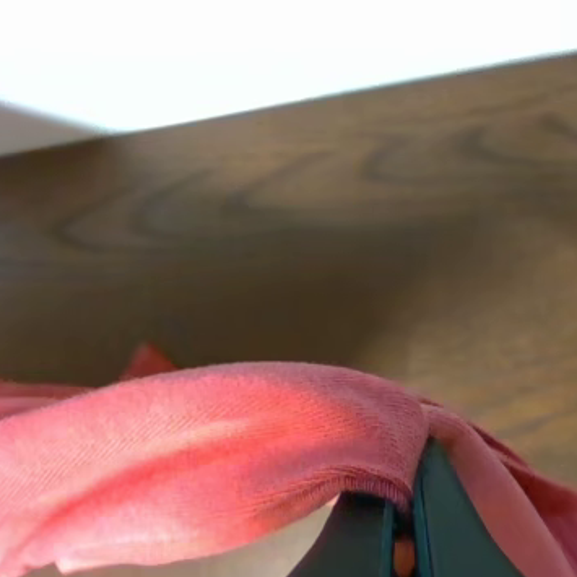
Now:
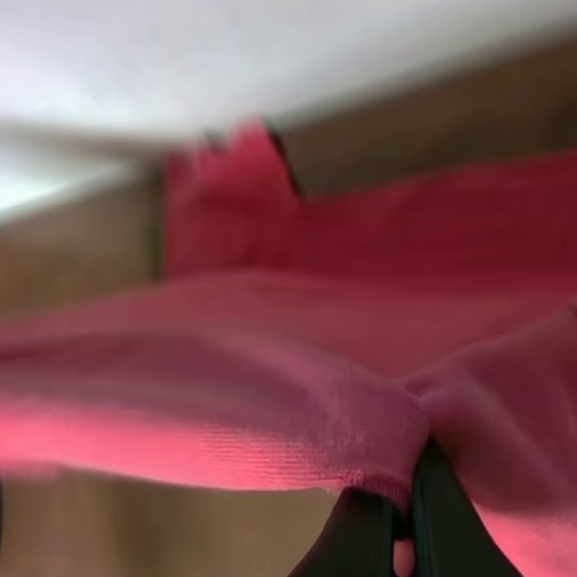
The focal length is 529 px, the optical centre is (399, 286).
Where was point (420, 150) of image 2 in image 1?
[242, 170]
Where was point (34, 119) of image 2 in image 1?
out of view
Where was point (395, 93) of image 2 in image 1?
[222, 116]
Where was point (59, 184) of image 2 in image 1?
out of view
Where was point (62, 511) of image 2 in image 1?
out of view
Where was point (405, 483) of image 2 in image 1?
on the gripper
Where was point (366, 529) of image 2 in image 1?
on the gripper
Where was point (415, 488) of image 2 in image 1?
on the gripper
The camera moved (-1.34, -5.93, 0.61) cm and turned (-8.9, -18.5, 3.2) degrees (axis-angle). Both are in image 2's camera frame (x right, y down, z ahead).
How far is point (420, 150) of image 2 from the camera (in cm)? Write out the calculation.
Match in image 1: (242, 170)
Lens distortion: small
With the camera's turn undone = (242, 170) rotated by (8.9, 18.5, -3.2) degrees = (406, 91)
Disparity in y = 91 - 150 = -59 px
Pixels from centre = 91 - 286 = -195 px
Depth = (focal length * move down - pixels from centre * move ahead) / disparity = (529 * (-5.93) - (-195) * 0.61) / (-59) = (-3136.97 - (-118.95)) / (-59) = -3018.02 / (-59) = 51.2 cm
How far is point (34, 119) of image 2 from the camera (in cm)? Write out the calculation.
Match in image 1: out of view, so can't triangulate
Depth ~ 56.8 cm
